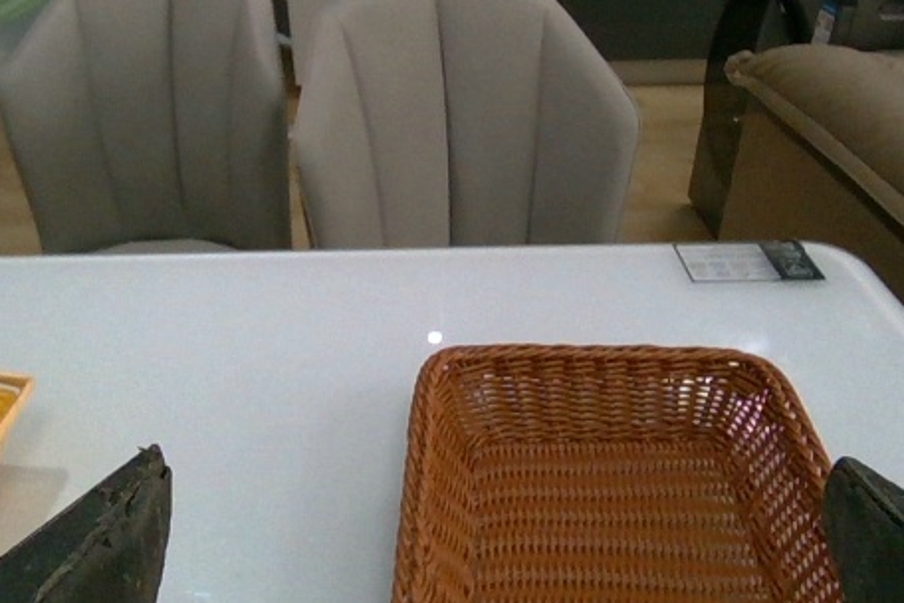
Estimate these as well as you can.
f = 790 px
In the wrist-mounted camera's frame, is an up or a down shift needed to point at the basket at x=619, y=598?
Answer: down
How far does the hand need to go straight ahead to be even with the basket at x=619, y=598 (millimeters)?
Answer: 245
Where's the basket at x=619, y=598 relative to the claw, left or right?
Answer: right
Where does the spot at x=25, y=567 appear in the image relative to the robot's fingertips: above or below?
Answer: below
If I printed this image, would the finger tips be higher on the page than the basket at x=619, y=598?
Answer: yes
